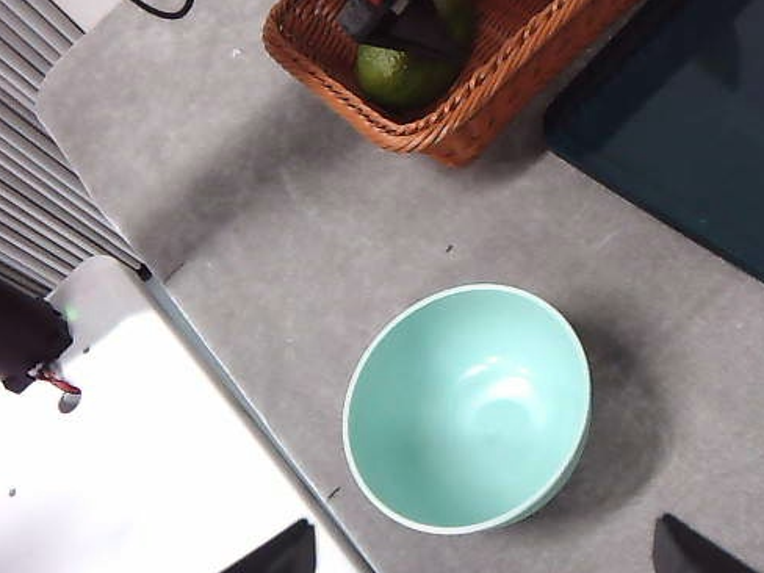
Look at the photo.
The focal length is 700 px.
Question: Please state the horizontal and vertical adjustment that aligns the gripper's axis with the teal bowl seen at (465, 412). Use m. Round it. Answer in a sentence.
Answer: Aligning the claw with the teal bowl seen at (465, 412) in the gripper frame takes 0.01 m left and 0.08 m down.

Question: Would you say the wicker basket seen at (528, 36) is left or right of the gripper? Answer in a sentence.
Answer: To line up with the wicker basket seen at (528, 36), the gripper must shift right.

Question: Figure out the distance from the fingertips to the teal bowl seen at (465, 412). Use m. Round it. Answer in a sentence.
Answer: Right now, the teal bowl seen at (465, 412) is 0.25 m from the gripper tips.

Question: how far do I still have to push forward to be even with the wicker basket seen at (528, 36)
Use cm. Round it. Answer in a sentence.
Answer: Counting only the direction the gripper points, the wicker basket seen at (528, 36) is ahead of the jaw tips by 31 cm.

